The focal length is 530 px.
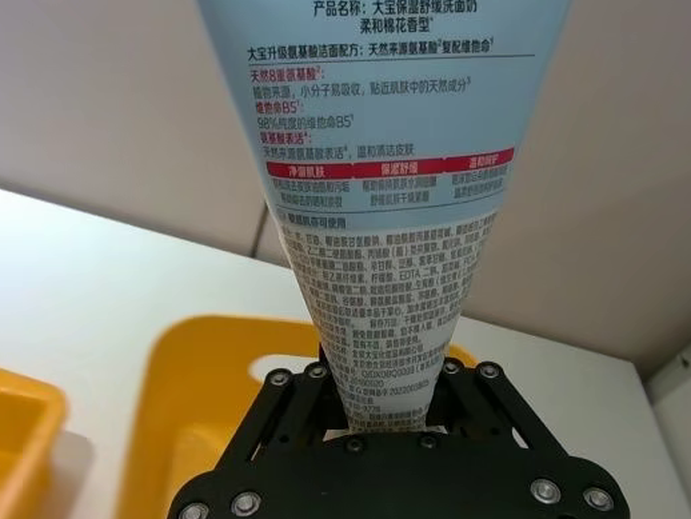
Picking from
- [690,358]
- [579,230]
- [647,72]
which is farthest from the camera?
[690,358]

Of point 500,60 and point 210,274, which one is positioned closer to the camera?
point 500,60

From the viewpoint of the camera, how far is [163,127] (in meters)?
0.40

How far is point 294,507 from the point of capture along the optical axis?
0.11 metres

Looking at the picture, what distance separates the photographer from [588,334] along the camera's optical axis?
489 mm

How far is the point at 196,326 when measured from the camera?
0.28m

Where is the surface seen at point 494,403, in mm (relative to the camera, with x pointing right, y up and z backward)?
(42, -40, -145)

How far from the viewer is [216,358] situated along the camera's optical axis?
307mm

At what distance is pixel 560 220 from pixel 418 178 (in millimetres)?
336

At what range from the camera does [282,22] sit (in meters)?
0.08

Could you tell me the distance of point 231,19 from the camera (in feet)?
0.27

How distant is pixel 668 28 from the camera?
0.943ft

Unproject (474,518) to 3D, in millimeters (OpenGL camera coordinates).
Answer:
(26, -53, -104)

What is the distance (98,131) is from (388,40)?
385mm

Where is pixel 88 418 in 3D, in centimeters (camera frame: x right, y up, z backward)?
(-15.9, -9.9, -32.9)

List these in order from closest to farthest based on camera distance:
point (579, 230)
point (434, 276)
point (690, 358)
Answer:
point (434, 276), point (579, 230), point (690, 358)

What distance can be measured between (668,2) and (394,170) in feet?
0.91

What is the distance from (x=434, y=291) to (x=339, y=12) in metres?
0.06

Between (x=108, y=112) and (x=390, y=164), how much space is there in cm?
36.6

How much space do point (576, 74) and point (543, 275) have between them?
0.18m

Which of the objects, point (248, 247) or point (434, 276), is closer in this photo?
point (434, 276)

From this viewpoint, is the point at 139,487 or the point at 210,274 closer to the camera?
the point at 139,487

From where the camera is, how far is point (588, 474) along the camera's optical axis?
0.367 ft
